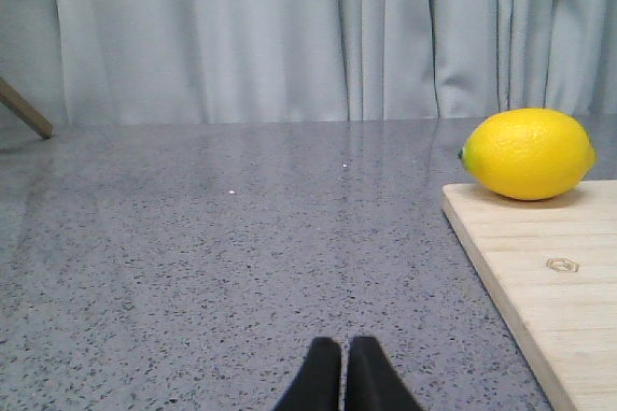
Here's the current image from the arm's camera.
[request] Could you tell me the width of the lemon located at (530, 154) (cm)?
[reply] About 6.2 centimetres across.
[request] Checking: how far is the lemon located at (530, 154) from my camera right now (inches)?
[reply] I'd estimate 13.8 inches.
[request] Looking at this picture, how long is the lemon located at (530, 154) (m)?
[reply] It comes to about 0.089 metres.
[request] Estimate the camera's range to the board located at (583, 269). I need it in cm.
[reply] That's 28.9 centimetres.
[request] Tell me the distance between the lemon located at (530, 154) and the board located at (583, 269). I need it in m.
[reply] Looks like 0.093 metres.
